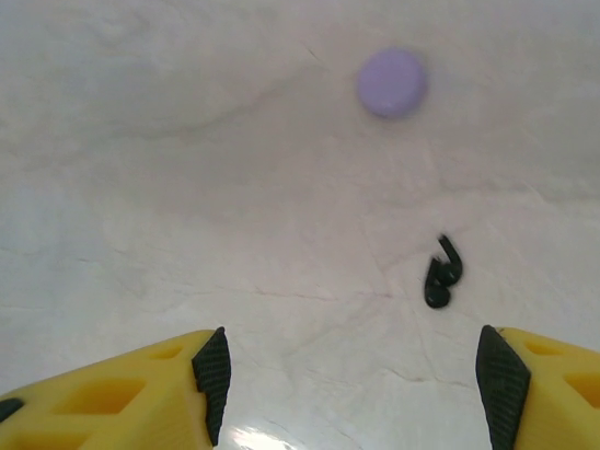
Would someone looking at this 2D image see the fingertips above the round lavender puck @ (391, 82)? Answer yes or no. no
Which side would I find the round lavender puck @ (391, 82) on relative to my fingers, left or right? right
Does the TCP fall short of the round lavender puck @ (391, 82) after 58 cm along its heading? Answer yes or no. no
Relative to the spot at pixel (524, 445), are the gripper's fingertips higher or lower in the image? higher
